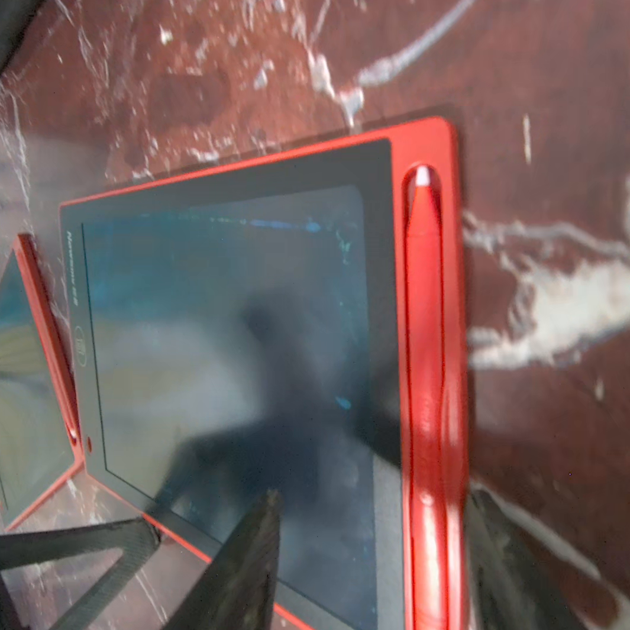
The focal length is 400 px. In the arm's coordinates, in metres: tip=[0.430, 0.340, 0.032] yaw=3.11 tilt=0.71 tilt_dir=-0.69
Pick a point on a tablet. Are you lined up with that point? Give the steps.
Tablet: pixel (239, 279)
Where the gripper would land if it went straight down: (395, 490)
Offset right in the picture ≈ -0.060 m
Offset up in the picture ≈ 0.049 m
Picture right, in the arm's axes = (cos(yaw), sin(yaw)) = (cos(3.11), sin(3.11)) = (-1.000, 0.032)
Picture up, in the arm's axes = (-sin(yaw), cos(yaw)) = (-0.032, -1.000)
Move = offset right × picture right + offset up × picture up = -0.060 × (-1.000, 0.032) + 0.049 × (-0.032, -1.000) = (0.058, -0.051) m
Goal = tip + move = (0.430, 0.340) + (0.058, -0.051) = (0.488, 0.289) m
Length of the move = √(0.058² + (-0.051)²) = 0.077 m
Lined up (within 0.02 m)? 0.077 ≥ 0.02, so no
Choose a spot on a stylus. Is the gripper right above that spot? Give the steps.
Stylus: pixel (424, 227)
Where the gripper would land if it went straight down: (395, 490)
Offset right in the picture ≈ 0.009 m
Offset up in the picture ≈ 0.062 m
Picture right, in the arm's axes = (cos(yaw), sin(yaw)) = (cos(3.11), sin(3.11)) = (-1.000, 0.032)
Picture up, in the arm's axes = (-sin(yaw), cos(yaw)) = (-0.032, -1.000)
Move = offset right × picture right + offset up × picture up = 0.009 × (-1.000, 0.032) + 0.062 × (-0.032, -1.000) = (-0.011, -0.062) m
Goal = tip + move = (0.430, 0.340) + (-0.011, -0.062) = (0.419, 0.278) m
Length of the move = √((-0.011)² + (-0.062)²) = 0.063 m
Lined up (within 0.02 m)? 0.063 ≥ 0.02, so no
